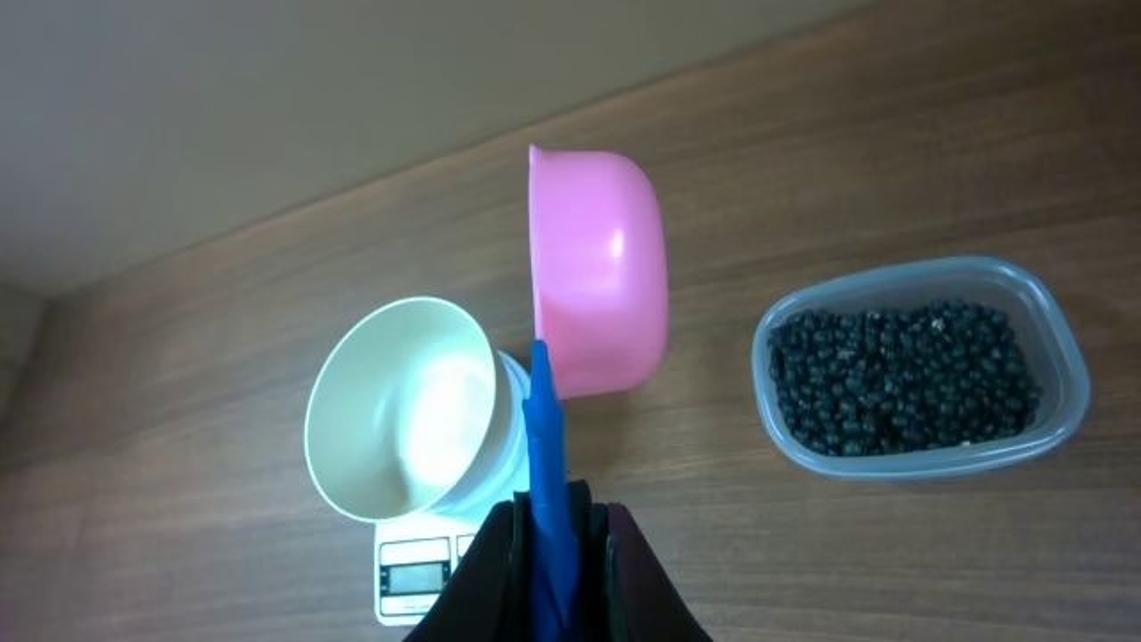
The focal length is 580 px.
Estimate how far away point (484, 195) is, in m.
0.608
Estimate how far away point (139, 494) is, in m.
0.644
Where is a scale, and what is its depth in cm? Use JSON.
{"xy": [421, 544], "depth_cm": 45.6}
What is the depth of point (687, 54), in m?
0.551
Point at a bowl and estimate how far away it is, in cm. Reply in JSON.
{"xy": [981, 279], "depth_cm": 33.3}
